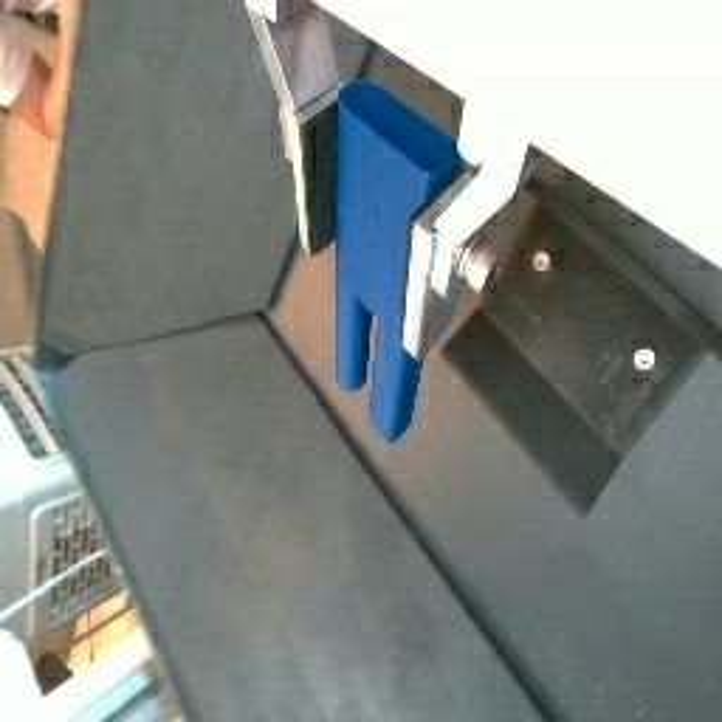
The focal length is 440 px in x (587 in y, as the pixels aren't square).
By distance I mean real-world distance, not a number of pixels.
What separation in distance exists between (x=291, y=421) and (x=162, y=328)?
163 millimetres

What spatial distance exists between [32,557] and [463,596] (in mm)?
922

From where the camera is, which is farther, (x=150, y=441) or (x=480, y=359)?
(x=150, y=441)

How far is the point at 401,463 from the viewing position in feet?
1.257

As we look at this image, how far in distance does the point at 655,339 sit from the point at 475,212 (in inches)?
8.86

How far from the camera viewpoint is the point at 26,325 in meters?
1.501

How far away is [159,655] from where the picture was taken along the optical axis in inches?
14.18

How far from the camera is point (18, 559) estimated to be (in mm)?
866

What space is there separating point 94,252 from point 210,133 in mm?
151

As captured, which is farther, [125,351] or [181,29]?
[125,351]

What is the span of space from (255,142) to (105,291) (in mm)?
196

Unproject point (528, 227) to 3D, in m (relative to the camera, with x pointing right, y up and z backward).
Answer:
(0.119, 0.068, -0.296)

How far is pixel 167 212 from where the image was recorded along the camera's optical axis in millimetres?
407

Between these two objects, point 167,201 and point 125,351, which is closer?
point 167,201

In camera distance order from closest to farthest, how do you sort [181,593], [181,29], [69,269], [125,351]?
[181,29], [181,593], [69,269], [125,351]

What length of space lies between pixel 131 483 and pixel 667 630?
1.417 feet

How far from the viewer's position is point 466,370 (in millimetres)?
302

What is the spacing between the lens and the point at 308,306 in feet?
1.398

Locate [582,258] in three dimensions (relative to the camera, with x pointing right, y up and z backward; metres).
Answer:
(0.147, 0.049, -0.279)

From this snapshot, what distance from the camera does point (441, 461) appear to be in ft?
1.183

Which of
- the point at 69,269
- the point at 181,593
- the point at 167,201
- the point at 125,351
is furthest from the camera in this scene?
the point at 125,351

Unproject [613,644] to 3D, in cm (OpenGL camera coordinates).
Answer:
(17.8, -14.6, -29.8)

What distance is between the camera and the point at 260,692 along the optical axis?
1.121ft
